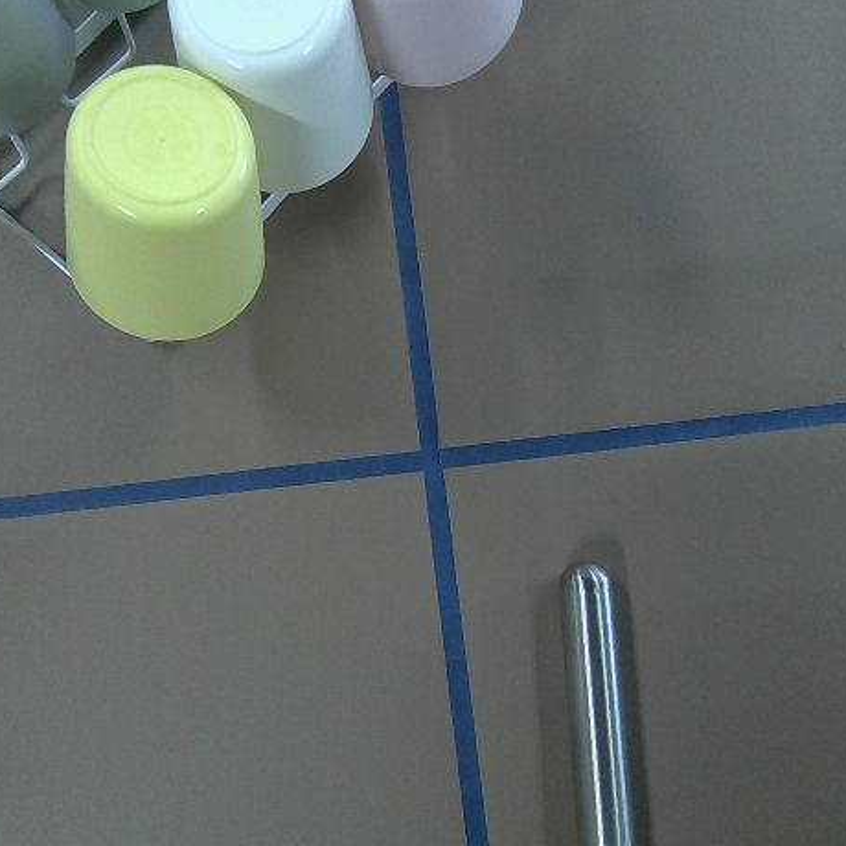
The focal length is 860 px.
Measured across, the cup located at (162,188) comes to 61 mm.
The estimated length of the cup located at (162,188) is 96 mm.
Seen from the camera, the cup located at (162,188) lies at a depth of 260 mm.
